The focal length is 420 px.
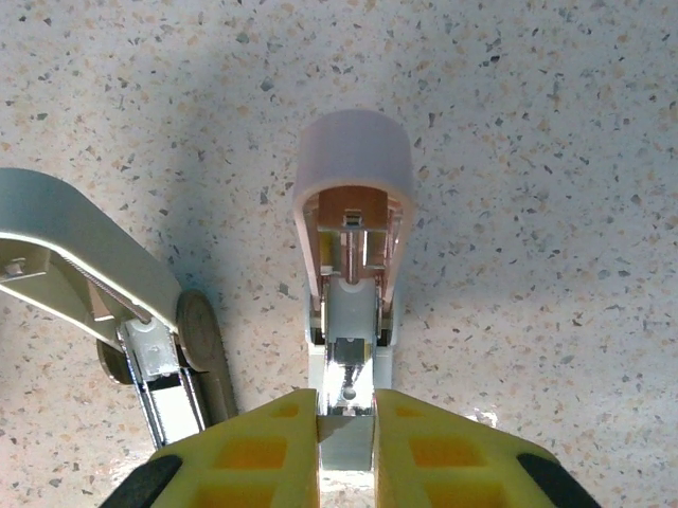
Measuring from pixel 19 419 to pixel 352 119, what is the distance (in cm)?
16.2

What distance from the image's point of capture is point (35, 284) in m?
0.092

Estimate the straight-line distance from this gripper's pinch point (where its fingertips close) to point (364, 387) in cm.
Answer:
1.7

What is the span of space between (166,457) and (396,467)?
0.114 ft

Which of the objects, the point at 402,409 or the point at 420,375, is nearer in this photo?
the point at 402,409

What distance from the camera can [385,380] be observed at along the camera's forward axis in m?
0.130

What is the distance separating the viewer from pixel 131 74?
138 millimetres

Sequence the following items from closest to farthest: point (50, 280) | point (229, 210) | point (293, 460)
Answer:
point (293, 460) < point (50, 280) < point (229, 210)

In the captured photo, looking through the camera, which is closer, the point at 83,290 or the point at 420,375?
the point at 83,290

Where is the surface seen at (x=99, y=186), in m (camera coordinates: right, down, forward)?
(-0.083, -0.025, 0.141)

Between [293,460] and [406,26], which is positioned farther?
[406,26]

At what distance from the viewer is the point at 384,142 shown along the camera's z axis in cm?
7.1

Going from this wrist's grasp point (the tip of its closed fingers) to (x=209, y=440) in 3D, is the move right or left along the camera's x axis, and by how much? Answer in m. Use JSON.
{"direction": "left", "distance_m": 0.023}

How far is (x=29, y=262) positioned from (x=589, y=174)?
0.519 feet

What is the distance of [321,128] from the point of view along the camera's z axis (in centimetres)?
7.3

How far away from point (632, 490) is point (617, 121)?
12.6 cm

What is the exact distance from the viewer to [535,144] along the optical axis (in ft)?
0.443

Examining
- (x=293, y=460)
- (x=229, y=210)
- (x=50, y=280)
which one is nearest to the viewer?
(x=293, y=460)

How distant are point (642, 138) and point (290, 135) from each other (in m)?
0.115

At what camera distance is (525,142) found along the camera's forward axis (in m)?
0.135

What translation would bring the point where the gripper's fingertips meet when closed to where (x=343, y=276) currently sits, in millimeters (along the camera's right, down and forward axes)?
(-1, -30, 15)

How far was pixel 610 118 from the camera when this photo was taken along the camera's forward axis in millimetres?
133

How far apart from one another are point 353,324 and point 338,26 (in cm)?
9.6

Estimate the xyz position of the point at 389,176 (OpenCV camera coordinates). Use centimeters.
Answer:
(0.8, -1.4, 6.9)

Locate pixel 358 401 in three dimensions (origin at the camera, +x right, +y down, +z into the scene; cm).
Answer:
(0.5, 3.7, 10.8)

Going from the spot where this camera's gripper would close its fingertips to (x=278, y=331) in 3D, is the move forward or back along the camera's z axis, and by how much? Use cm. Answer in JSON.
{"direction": "forward", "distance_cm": 4.9}

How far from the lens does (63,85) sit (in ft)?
0.455
